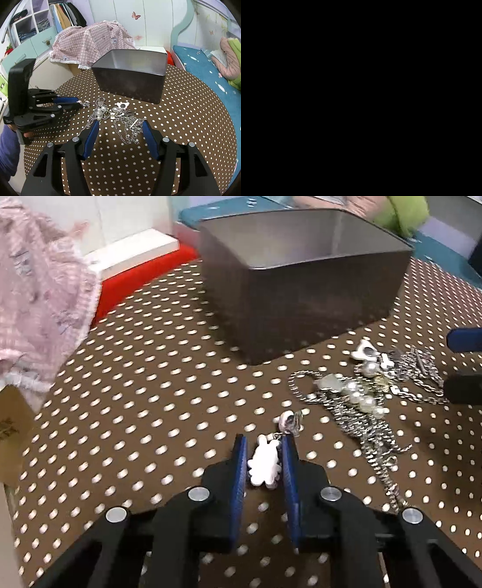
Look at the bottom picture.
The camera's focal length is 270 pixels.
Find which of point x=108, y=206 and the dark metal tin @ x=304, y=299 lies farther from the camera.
point x=108, y=206
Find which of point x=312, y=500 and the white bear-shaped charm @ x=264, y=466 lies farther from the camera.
white bear-shaped charm @ x=264, y=466
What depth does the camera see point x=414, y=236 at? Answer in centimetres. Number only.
110
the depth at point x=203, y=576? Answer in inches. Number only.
4
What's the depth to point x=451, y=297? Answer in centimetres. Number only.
23
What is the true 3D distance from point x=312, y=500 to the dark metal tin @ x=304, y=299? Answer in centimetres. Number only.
11
